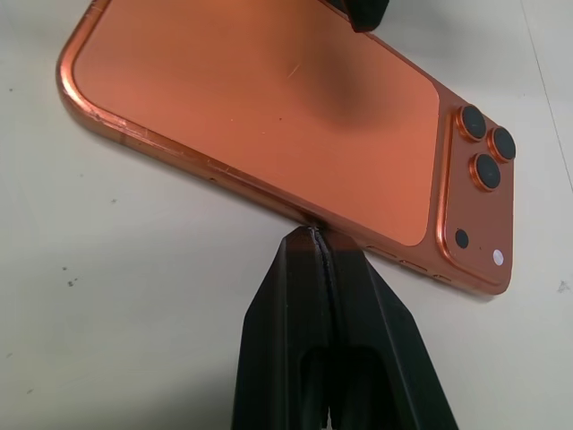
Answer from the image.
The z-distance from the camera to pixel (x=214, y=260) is 3.6 inches.
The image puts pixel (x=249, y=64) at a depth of 3.8 inches.
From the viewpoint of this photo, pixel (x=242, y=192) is 3.7 inches away.
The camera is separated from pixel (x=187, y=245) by 3.5 inches.
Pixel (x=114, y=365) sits 3.1 inches from the camera.
